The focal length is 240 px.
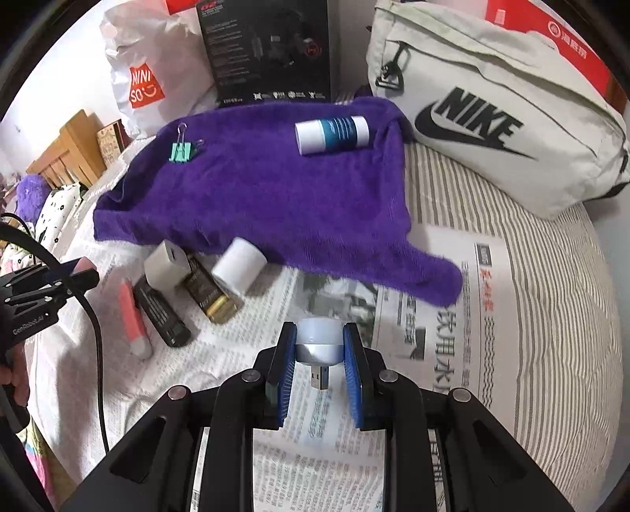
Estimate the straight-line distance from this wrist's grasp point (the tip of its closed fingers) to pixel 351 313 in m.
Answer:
0.038

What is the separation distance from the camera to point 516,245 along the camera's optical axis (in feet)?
0.595

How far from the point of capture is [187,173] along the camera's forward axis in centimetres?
25.1

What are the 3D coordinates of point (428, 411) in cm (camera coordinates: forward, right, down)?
(6.2, 3.4, 4.6)

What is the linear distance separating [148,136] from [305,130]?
0.385 m

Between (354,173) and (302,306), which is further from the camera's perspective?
(354,173)

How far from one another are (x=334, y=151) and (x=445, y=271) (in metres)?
0.176

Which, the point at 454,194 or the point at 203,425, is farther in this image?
the point at 454,194

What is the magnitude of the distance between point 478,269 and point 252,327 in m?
0.178

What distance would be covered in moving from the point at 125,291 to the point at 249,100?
1.206 ft

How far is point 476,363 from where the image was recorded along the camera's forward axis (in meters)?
0.133

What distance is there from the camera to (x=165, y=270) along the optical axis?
15.1cm

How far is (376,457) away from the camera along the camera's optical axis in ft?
0.356

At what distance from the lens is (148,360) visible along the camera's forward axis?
145 mm

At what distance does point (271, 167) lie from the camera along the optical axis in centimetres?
23.9

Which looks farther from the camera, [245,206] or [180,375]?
[245,206]

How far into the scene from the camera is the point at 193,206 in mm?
219

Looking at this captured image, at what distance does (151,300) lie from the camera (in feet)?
0.530

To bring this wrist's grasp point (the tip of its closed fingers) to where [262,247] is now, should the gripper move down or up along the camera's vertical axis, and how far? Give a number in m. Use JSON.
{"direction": "up", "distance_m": 0.051}

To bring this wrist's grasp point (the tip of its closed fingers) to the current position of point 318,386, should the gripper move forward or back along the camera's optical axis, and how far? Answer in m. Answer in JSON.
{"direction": "back", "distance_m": 0.019}

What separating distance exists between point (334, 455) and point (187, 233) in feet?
0.620

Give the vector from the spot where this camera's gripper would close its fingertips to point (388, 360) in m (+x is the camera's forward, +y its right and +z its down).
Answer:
(0.014, 0.042, 0.022)

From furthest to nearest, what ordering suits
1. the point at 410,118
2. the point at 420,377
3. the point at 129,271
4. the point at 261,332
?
the point at 410,118
the point at 129,271
the point at 261,332
the point at 420,377

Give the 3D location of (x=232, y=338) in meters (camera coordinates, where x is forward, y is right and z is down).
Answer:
(0.156, -0.061, 0.049)

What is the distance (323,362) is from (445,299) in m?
0.100

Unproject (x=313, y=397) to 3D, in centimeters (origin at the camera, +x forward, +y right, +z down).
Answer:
(13.4, -0.4, 8.0)

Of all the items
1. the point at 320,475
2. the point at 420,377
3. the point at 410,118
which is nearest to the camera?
the point at 320,475
